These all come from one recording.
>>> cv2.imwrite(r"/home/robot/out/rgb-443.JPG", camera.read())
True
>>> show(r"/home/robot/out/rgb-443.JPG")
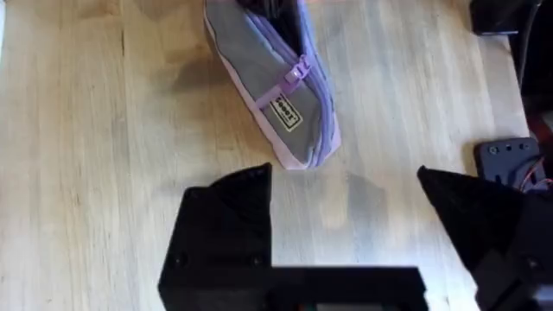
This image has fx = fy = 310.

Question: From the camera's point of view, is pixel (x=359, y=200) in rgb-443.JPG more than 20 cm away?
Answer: yes

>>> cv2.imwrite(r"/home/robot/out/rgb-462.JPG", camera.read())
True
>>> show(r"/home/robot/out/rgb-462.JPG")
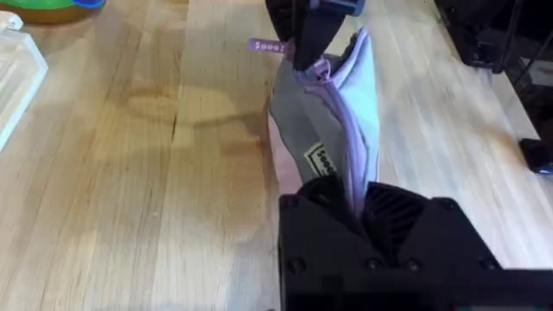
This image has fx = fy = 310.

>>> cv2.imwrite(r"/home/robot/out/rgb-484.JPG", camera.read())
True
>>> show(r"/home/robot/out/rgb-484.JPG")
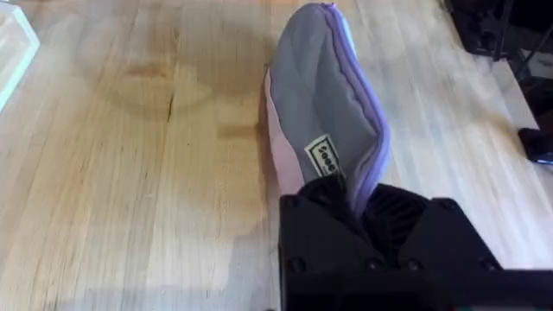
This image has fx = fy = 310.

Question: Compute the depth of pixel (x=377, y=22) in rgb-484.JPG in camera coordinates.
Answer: Roughly 40.7 cm from the viewpoint.

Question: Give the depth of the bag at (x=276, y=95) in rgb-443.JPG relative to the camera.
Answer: 29.6 cm.

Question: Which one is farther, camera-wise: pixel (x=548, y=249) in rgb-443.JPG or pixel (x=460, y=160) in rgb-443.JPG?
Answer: I think pixel (x=460, y=160) in rgb-443.JPG.

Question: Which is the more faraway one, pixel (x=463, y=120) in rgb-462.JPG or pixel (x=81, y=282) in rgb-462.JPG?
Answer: Pixel (x=463, y=120) in rgb-462.JPG, by depth.

